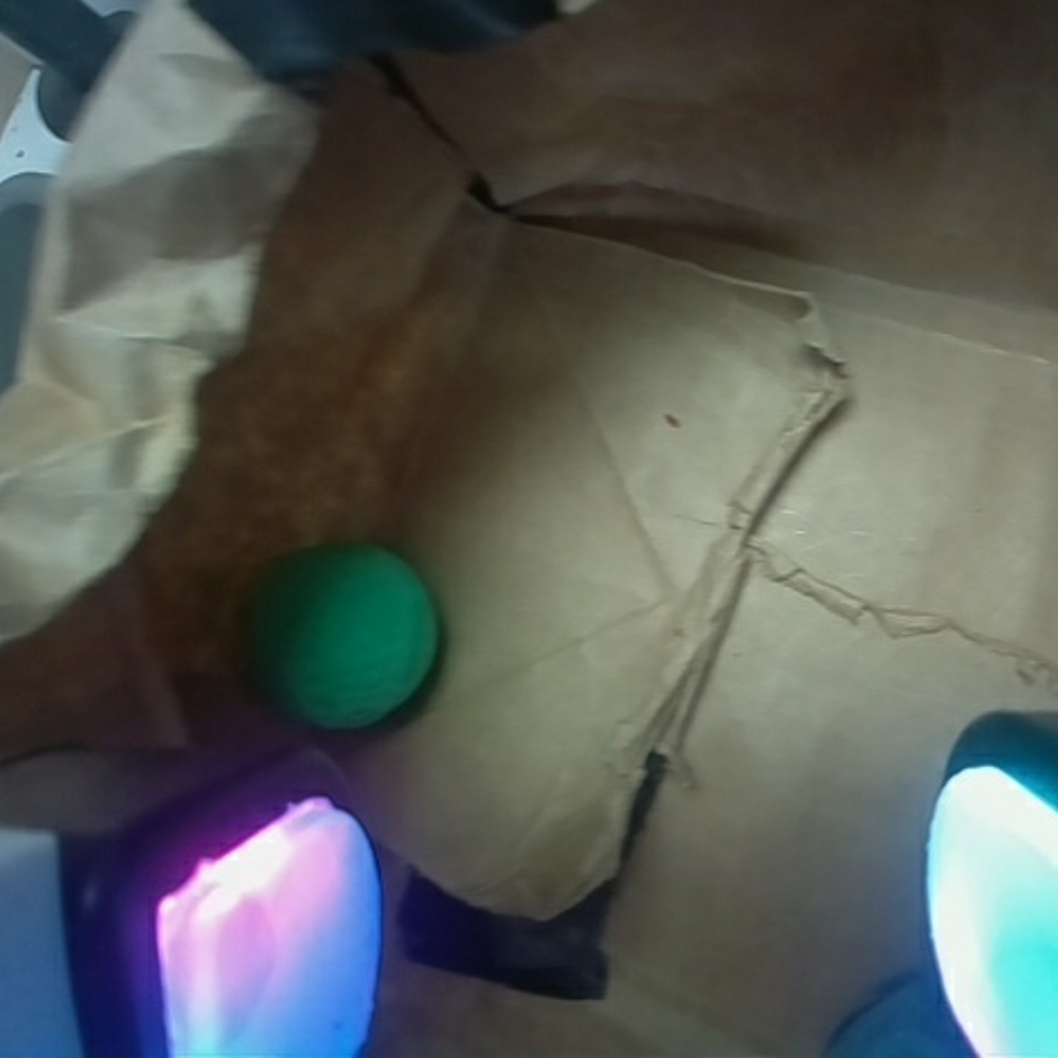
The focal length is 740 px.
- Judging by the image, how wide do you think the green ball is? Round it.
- 4 centimeters
